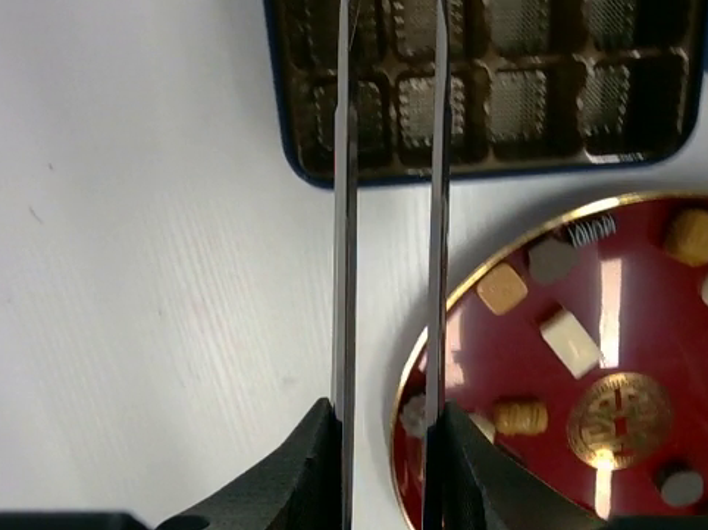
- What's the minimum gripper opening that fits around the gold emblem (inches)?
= 2.7
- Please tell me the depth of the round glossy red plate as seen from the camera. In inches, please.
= 14.4
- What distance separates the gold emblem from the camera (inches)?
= 14.6
